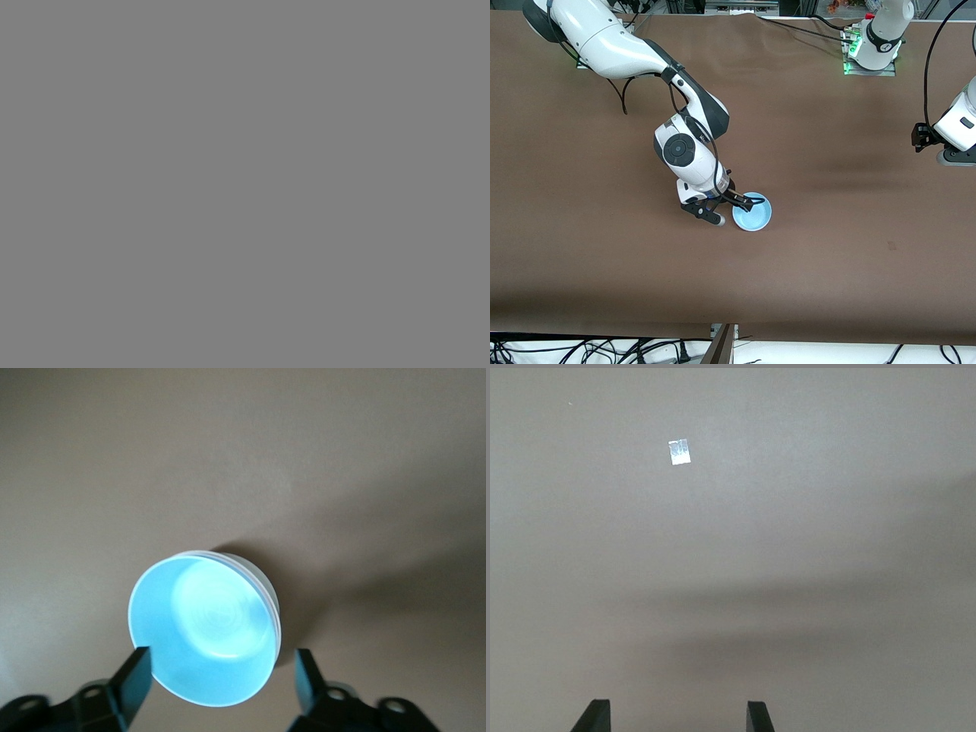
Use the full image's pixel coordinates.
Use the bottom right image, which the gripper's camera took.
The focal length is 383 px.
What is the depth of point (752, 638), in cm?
52.8
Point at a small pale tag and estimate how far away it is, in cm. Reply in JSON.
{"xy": [679, 451], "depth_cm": 49.8}
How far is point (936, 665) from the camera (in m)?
0.505
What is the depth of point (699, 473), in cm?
49.9
